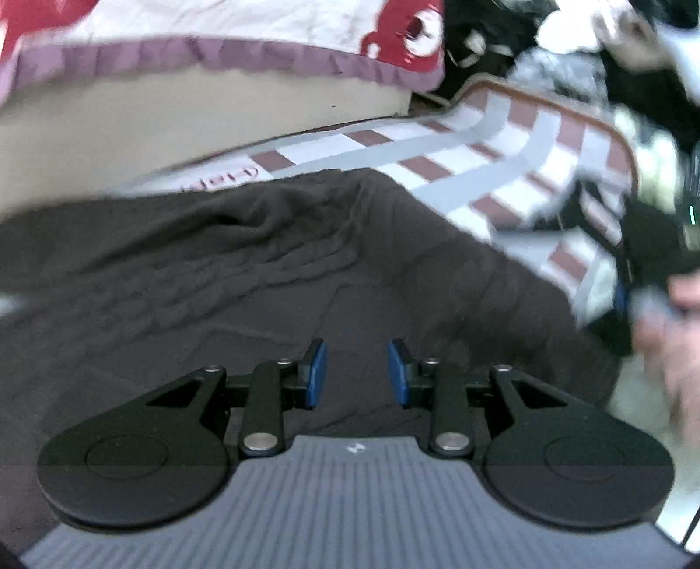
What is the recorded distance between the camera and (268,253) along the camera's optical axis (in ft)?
0.925

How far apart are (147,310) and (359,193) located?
223mm

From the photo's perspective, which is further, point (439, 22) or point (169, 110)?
point (439, 22)

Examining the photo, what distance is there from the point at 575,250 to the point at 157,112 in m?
0.605

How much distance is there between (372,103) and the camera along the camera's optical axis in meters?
0.591

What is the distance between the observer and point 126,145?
338mm

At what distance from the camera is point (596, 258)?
382mm

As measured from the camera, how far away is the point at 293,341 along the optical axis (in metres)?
0.232

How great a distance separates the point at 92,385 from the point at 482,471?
0.830ft

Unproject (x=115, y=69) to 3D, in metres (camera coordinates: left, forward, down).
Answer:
(0.292, 0.256, -0.253)

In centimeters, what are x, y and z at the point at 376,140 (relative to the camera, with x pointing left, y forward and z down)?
(-3.5, 53.5, -23.8)

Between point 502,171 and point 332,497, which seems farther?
point 502,171

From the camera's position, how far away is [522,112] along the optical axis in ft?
1.966

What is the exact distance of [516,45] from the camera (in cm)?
53.7

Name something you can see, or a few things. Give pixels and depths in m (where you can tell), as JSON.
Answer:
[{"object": "striped mat", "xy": [503, 145], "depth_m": 0.631}, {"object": "dark brown cable-knit sweater", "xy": [263, 272]}]

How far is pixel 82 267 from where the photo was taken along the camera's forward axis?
0.771 ft

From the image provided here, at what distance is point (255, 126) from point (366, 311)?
37.8cm
